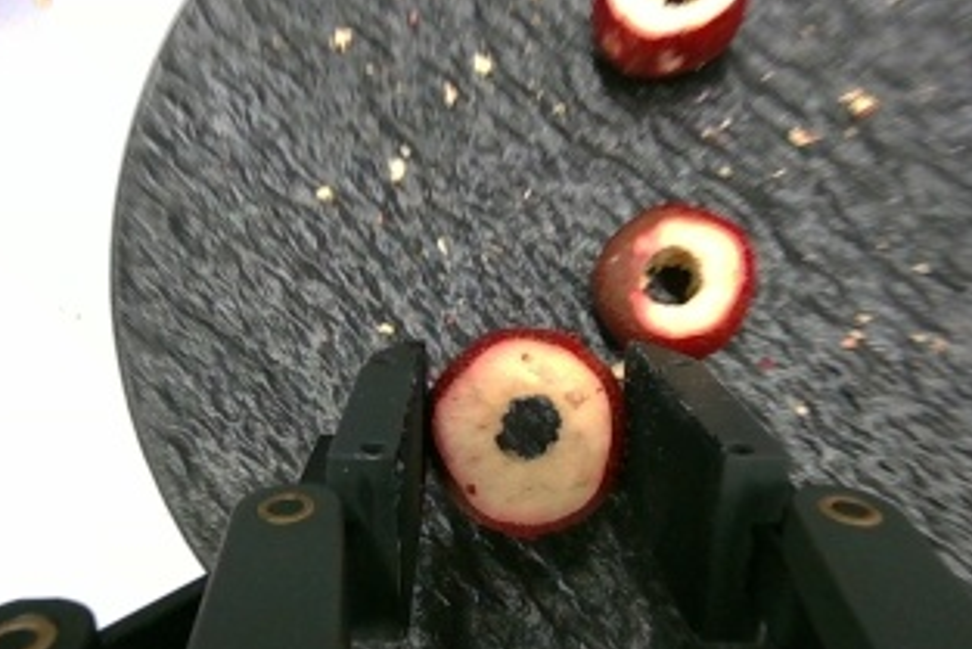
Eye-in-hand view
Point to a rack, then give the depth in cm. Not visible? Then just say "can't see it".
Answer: can't see it
Not the length, the width: how wide is the cored red fruit slice at (526, 433)? Not visible? Then just say "can't see it".
Answer: 2.6 centimetres.
